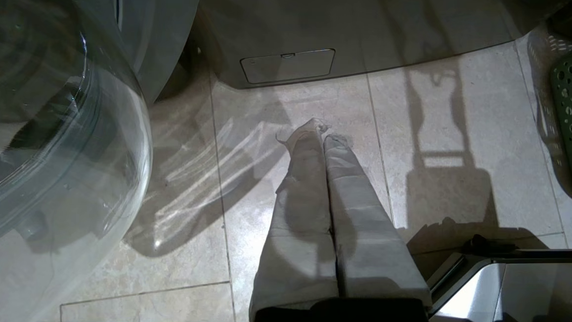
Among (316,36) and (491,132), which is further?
(491,132)

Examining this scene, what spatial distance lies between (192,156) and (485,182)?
1.987 feet

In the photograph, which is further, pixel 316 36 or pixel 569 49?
pixel 569 49

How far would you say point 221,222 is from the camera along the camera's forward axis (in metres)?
0.65

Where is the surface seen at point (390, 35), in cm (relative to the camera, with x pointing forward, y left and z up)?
(53.0, -17.6, 21.1)

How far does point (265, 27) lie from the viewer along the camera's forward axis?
452 millimetres

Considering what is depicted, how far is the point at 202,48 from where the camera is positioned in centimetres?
53.6

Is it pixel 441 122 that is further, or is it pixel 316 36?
pixel 441 122

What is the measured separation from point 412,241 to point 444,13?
41.6cm

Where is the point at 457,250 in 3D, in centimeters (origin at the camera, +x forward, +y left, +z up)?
(62.3, -33.9, -17.7)

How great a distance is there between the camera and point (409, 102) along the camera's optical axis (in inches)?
26.58

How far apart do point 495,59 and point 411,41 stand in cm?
26.3

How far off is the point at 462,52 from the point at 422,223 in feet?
1.22

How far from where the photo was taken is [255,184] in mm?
657

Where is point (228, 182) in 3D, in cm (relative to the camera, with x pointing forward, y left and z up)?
(65.9, 11.6, -4.3)

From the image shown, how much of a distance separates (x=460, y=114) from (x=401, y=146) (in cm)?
14.6

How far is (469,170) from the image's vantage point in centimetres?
64.8

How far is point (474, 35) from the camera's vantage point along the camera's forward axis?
594 millimetres

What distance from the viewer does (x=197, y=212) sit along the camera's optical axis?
2.135 ft

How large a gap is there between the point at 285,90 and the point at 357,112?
0.16 metres

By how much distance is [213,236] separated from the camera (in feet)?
2.11
